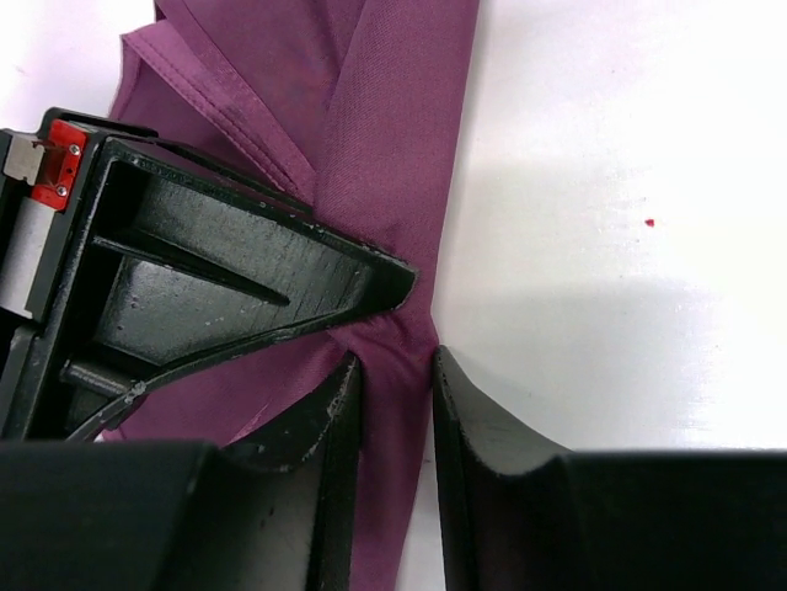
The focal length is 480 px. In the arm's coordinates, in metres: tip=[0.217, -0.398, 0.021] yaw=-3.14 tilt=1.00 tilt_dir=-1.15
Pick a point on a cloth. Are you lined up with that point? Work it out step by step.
Cloth: at (315, 86)
Going straight down, the gripper lands at: (394, 358)
Gap right in the picture ≈ -0.035 m
Gap up in the picture ≈ 0.093 m
Picture right, in the arm's axes = (cos(yaw), sin(yaw)) = (cos(-3.14), sin(-3.14)) = (-1.000, -0.002)
Picture up, in the arm's axes = (-sin(yaw), cos(yaw)) = (0.002, -1.000)
Move = gap right × picture right + gap up × picture up = -0.035 × (-1.000, -0.002) + 0.093 × (0.002, -1.000) = (0.035, -0.093) m
Goal = tip + move = (0.217, -0.398) + (0.035, -0.093) = (0.252, -0.491) m
Distance to move = √(0.035² + (-0.093)²) = 0.099 m
Lined up (within 0.02 m)? 0.099 ≥ 0.02, so no
